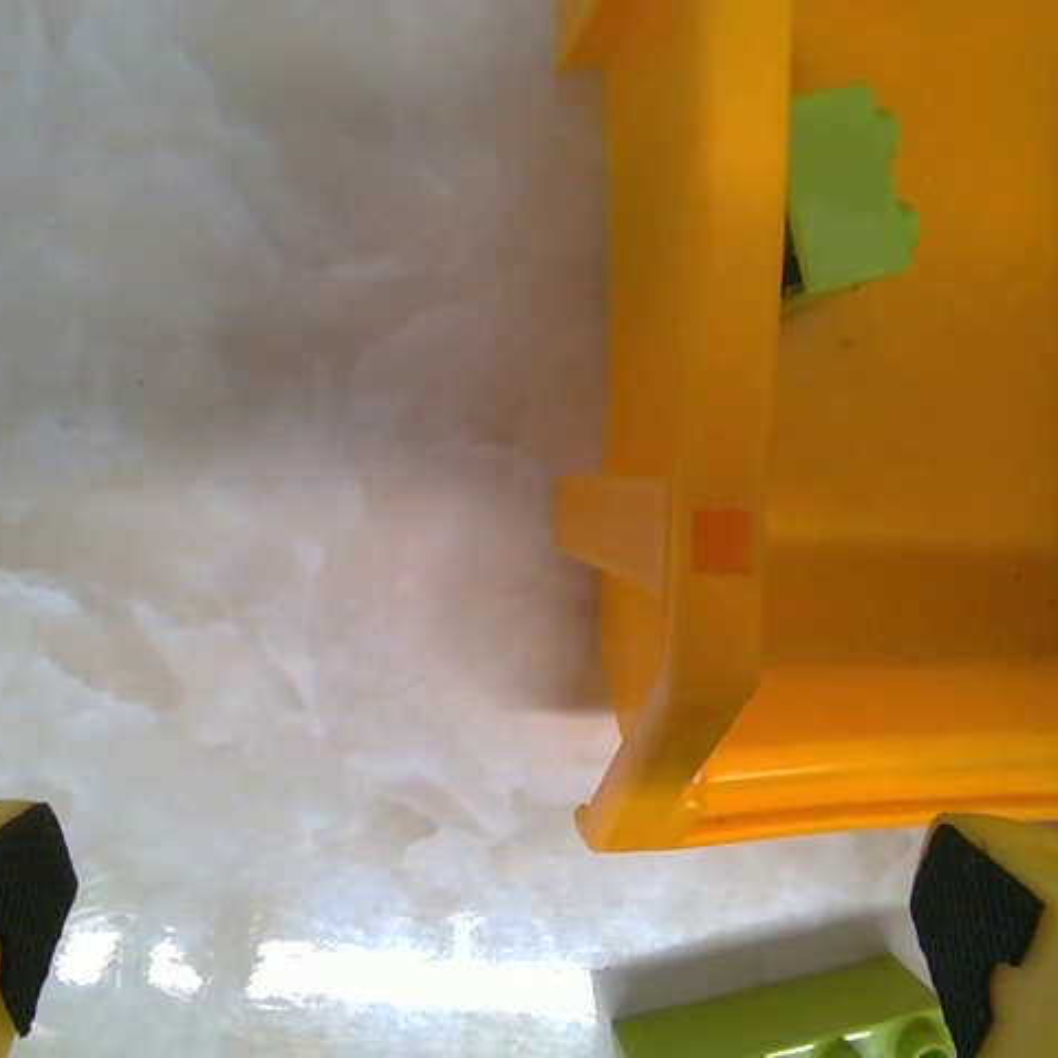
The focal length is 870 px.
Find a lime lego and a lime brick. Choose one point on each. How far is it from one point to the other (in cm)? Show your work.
Lime lego: pixel (847, 186), depth ~ 14.1 cm
Lime brick: pixel (783, 1021), depth ~ 17.1 cm
Offset in the image plane ~ 15.4 cm
Depth offset = 17.1 - 14.1 = 3.0 cm
Distance = sqrt(offset in the image plane**2 + depth offset**2) = sqrt(15.4**2 + 3.0**2) = 15.7 cm
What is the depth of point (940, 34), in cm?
17.3
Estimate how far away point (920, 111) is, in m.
0.174
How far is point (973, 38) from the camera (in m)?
0.174
